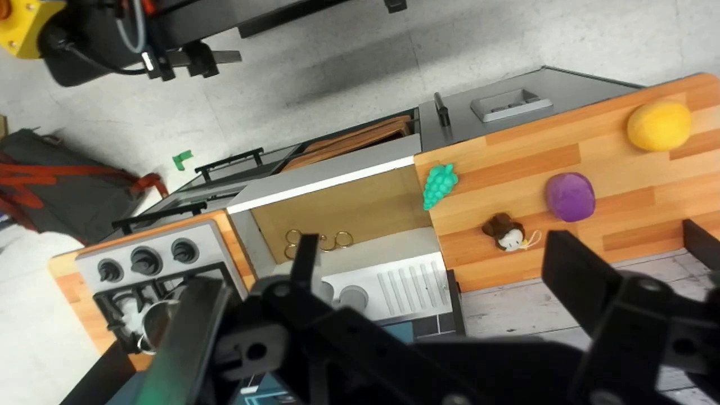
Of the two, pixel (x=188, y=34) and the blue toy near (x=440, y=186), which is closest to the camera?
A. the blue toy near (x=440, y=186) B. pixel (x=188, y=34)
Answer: B. pixel (x=188, y=34)
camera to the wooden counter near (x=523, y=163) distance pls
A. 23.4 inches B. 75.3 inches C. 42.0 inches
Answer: A. 23.4 inches
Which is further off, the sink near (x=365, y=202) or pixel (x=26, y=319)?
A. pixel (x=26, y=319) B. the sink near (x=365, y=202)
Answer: A. pixel (x=26, y=319)
